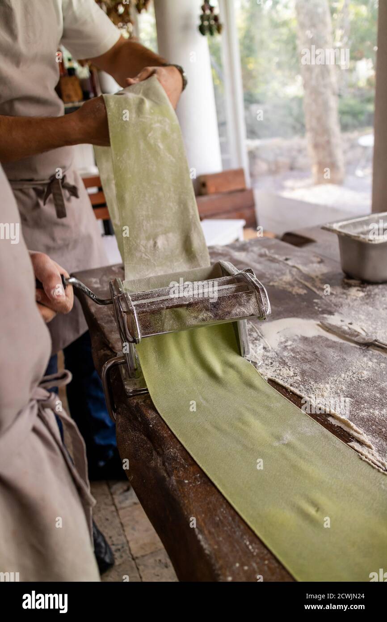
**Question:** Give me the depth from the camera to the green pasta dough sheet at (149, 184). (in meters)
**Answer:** 1.487m

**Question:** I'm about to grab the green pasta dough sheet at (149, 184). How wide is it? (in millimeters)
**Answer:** 162mm

